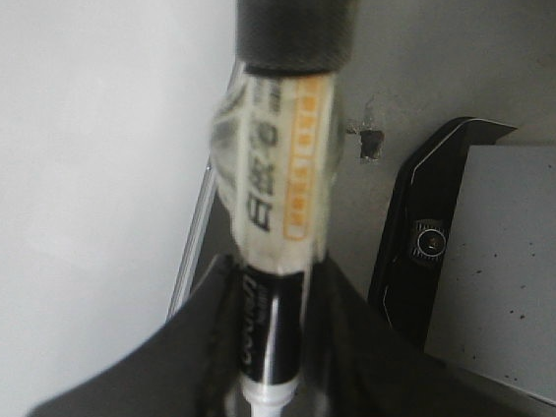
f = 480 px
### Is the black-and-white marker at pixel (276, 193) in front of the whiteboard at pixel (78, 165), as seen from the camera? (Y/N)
Y

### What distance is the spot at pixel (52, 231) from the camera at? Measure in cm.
Maybe 30.6 centimeters.

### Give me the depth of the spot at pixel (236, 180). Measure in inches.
Approximately 3.9 inches.

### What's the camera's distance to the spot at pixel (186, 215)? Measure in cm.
Close to 40.0 centimeters.

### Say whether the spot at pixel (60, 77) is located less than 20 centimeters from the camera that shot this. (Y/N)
N

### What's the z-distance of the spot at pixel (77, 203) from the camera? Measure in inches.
12.4 inches from the camera.

